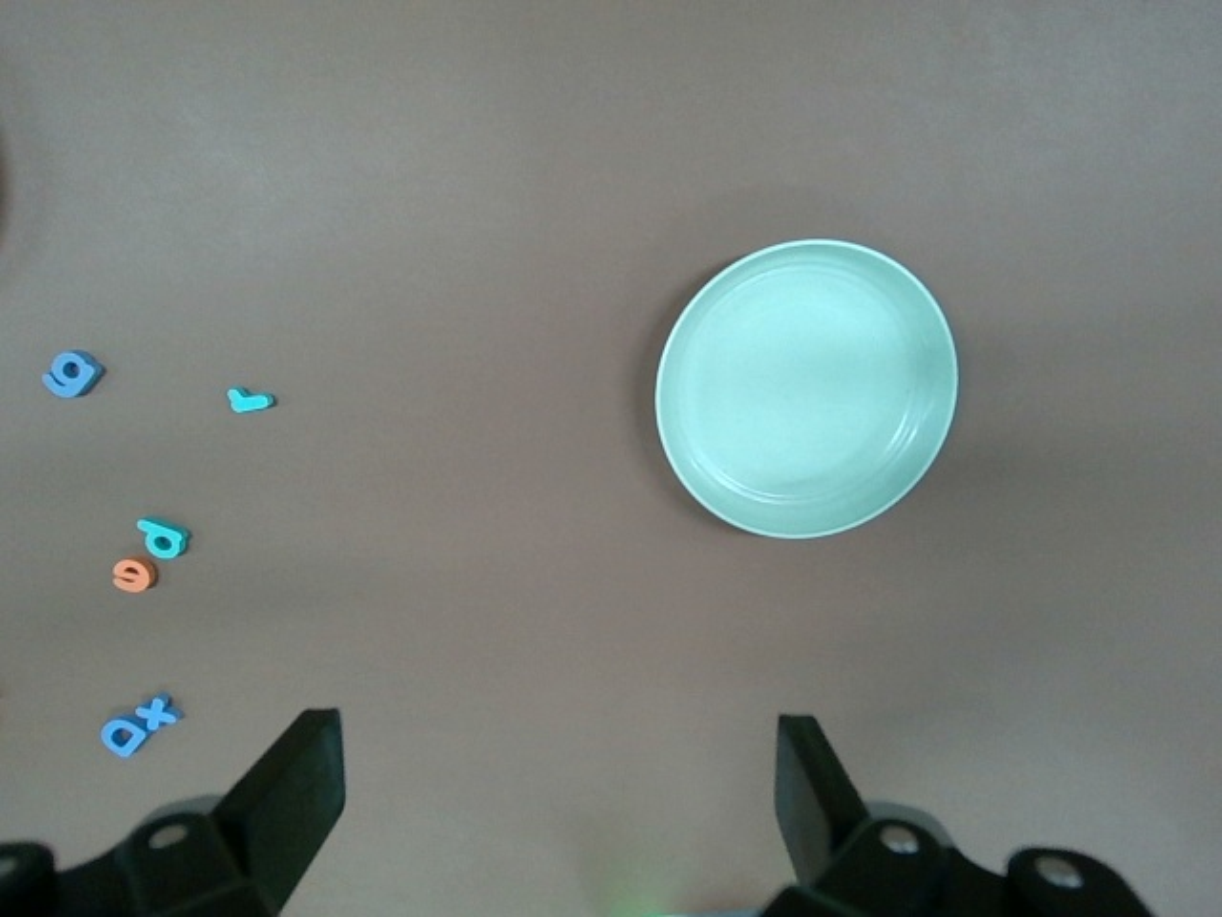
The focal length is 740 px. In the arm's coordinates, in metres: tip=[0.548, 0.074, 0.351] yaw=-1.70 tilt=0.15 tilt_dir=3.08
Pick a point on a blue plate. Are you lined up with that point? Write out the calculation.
Blue plate: pixel (808, 373)
Spot straight below the gripper: (588, 410)
Error right in the picture: about 0.150 m
Error up in the picture: about 0.026 m
Picture right, in the arm's axes = (cos(yaw), sin(yaw)) = (cos(-1.70), sin(-1.70)) = (-0.129, -0.992)
Picture up, in the arm's axes = (-sin(yaw), cos(yaw)) = (0.992, -0.129)
Move = error right * picture right + error up * picture up = 0.150 * (-0.129, -0.992) + 0.026 * (0.992, -0.129) = (0.006, -0.152) m
Goal = tip + move = (0.548, 0.074) + (0.006, -0.152) = (0.554, -0.078) m
Distance to move = sqrt(0.006^2 + (-0.152)^2) = 0.152 m
Lined up (within 0.02 m)? 0.152 >= 0.02, so no
